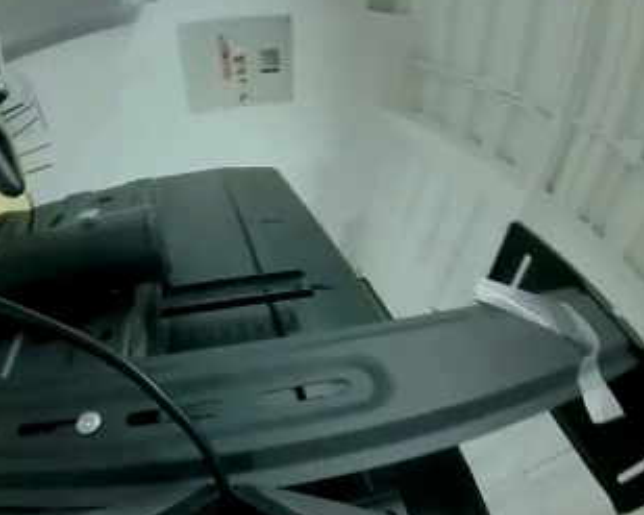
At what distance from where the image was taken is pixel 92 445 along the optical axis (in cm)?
9.2

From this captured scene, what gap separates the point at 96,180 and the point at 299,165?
1306 mm

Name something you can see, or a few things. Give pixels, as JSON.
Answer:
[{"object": "cable", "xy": [130, 370]}]

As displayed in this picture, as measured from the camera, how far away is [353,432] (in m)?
0.120

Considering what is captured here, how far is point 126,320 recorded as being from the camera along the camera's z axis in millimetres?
160

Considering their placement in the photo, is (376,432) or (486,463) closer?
(376,432)

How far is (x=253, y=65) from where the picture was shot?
1.693 meters

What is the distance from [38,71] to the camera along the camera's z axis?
1134mm

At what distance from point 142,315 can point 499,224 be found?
1.821m

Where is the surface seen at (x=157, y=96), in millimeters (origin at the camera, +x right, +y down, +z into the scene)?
(-824, -925, 1538)

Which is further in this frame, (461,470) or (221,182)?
(221,182)

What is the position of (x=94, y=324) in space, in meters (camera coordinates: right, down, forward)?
(-0.134, 0.035, 0.152)

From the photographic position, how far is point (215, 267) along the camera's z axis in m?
0.357

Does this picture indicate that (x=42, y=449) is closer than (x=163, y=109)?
Yes

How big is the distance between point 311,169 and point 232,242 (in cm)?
193.6

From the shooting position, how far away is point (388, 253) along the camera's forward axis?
2.635 m

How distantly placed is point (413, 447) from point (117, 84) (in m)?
1.950

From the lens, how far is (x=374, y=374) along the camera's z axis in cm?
14.6
